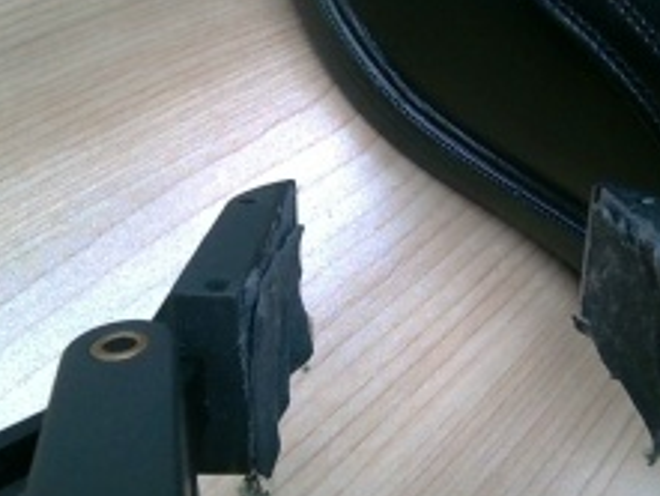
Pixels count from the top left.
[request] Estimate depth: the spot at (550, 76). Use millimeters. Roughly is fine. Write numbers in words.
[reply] One hundred thirty-three millimetres
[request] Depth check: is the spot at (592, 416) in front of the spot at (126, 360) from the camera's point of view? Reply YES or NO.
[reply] NO
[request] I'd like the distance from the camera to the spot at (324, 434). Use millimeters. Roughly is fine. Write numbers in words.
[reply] One hundred forty-five millimetres
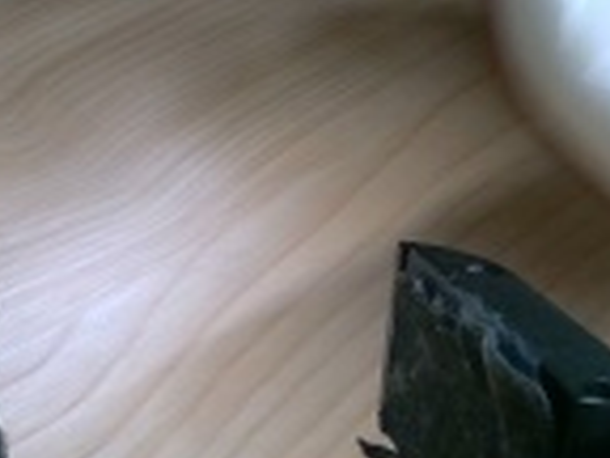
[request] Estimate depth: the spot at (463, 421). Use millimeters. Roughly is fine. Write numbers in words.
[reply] Ninety-five millimetres
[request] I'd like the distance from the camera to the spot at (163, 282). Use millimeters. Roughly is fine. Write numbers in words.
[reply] One hundred eighty-six millimetres
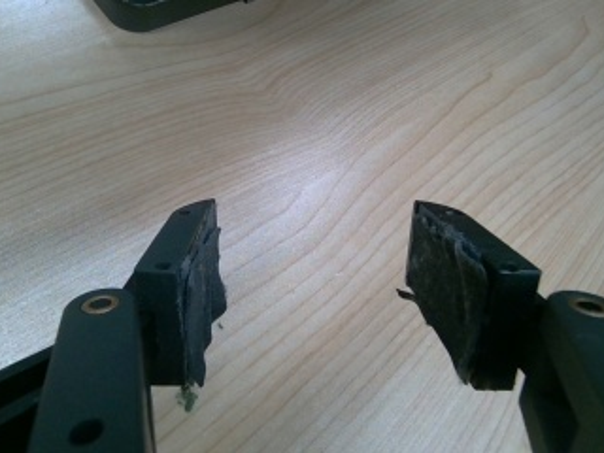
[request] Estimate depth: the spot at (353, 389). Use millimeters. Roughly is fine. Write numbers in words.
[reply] One hundred forty-five millimetres
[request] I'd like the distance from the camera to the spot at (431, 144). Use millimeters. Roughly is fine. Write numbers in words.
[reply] Two hundred seven millimetres
